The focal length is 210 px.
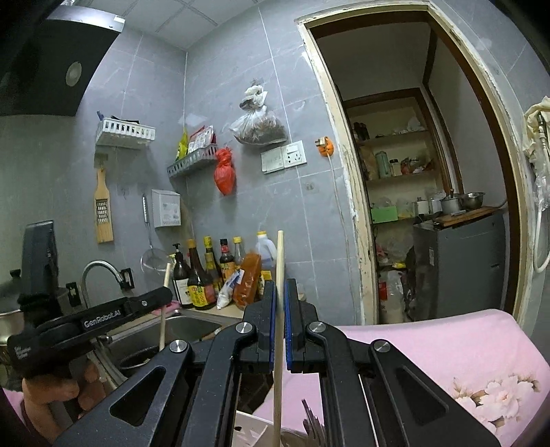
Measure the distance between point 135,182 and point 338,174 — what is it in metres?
0.803

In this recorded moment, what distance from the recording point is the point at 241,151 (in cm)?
82.0

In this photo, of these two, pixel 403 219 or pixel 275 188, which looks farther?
pixel 403 219

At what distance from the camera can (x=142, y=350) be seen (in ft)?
1.681

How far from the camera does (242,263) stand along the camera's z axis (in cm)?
75.8

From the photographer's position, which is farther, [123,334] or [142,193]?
[142,193]

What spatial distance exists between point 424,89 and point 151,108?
2.148 metres

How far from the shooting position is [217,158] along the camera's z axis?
0.834 metres

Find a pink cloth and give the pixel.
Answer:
(447, 347)

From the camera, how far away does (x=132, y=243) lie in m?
0.696

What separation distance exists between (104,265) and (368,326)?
2.232 feet

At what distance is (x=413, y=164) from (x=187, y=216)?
73.79 inches

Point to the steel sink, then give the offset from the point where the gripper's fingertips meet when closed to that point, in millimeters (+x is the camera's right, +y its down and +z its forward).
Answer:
(193, 327), offset (-294, 296, 517)

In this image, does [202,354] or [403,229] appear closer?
[202,354]

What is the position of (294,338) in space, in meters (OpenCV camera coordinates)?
(0.007, 0.043, 0.077)

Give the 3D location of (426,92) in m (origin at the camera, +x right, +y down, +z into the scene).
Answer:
(1.362, -1.272, 1.237)

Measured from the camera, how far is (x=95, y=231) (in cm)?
55.2

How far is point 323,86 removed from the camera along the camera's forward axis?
645 millimetres

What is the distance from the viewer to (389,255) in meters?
1.740
